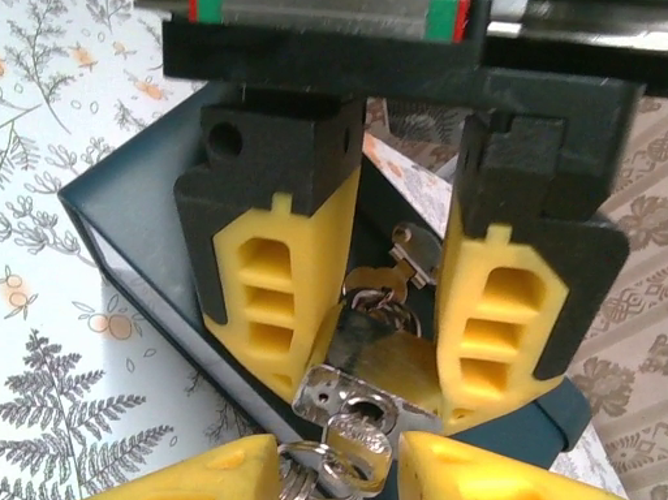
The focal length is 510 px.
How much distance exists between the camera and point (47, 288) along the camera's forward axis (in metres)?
0.222

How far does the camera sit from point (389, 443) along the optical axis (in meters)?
0.110

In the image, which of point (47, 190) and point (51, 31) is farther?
point (51, 31)

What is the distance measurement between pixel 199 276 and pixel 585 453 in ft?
1.658

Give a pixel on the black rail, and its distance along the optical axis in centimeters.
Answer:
[323,4], 7.1 centimeters

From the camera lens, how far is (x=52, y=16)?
0.335 meters

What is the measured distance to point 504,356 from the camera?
0.097m

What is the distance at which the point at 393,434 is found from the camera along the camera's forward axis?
0.361 ft

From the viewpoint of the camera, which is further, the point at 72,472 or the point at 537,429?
the point at 72,472

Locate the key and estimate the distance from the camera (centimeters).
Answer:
[356, 442], 10.6 centimeters

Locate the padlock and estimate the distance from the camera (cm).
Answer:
(375, 356), 11.4 cm

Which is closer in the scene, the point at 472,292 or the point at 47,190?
the point at 472,292

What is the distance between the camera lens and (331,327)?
11.6cm

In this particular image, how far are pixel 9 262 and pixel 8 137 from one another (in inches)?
3.01

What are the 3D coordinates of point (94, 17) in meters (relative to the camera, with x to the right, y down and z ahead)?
(-0.172, -0.166, 0.365)

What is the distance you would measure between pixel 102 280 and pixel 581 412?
213 millimetres

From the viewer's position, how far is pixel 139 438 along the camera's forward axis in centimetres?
21.0

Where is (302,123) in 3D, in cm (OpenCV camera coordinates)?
(-0.5, -2.0, 8.1)

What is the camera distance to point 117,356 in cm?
22.6

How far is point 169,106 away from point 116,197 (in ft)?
0.821

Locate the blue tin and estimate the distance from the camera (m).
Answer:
[134,231], 0.135 m
